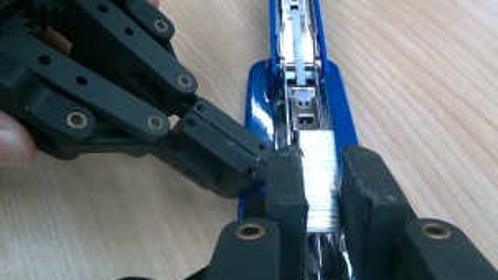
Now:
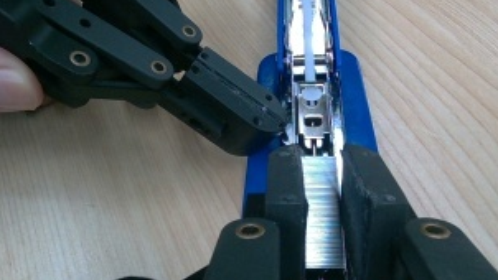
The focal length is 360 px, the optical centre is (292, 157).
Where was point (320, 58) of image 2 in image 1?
[309, 65]
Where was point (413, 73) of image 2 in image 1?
[386, 83]
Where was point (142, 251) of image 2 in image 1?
[141, 241]
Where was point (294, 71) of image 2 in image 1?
[286, 75]
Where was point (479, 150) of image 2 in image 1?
[444, 150]
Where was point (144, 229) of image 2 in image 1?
[142, 221]
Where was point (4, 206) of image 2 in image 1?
out of view
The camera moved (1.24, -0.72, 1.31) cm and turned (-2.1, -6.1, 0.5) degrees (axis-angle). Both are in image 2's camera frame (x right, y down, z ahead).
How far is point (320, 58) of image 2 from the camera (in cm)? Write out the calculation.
Same point in image 1: (309, 65)
Lens distortion: small
Without the rotation = (309, 65) rotated by (2.1, 6.1, -0.5) degrees = (347, 49)
Shift in x = 347 - 320 = 27 px
Pixels from centre = 347 - 292 = 55 px
Depth = (focal length * move right - pixels from centre * move ahead) / shift = (360 * 1.24 - 55 * 1.31) / 27 = (446.4 - 72.05) / 27 = 374.35 / 27 = 13.9 cm
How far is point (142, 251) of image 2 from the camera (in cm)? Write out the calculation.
Same point in image 1: (141, 241)
Lens distortion: small
Without the rotation = (141, 241) rotated by (2.1, 6.1, -0.5) degrees = (186, 225)
Shift in x = 186 - 142 = 44 px
Pixels from centre = 186 - 292 = -106 px
Depth = (focal length * move right - pixels from centre * move ahead) / shift = (360 * 1.24 - (-106) * 1.31) / 44 = (446.4 - (-138.86)) / 44 = 585.26 / 44 = 13.3 cm
